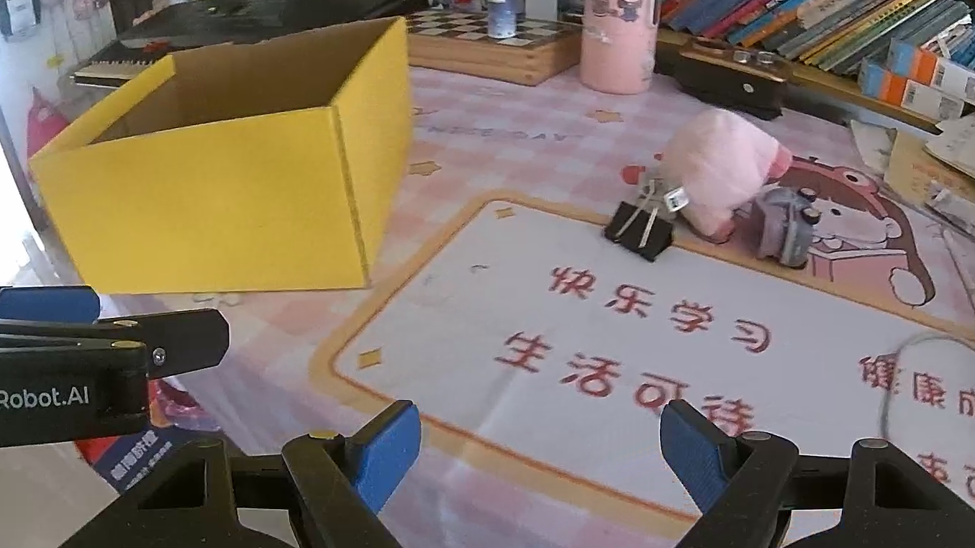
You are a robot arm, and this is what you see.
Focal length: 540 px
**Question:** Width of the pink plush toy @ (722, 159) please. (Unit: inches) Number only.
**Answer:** 2.7

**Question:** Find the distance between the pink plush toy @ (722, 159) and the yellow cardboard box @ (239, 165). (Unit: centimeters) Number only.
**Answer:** 29.0

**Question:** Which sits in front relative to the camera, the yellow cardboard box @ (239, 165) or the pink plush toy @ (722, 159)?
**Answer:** yellow cardboard box

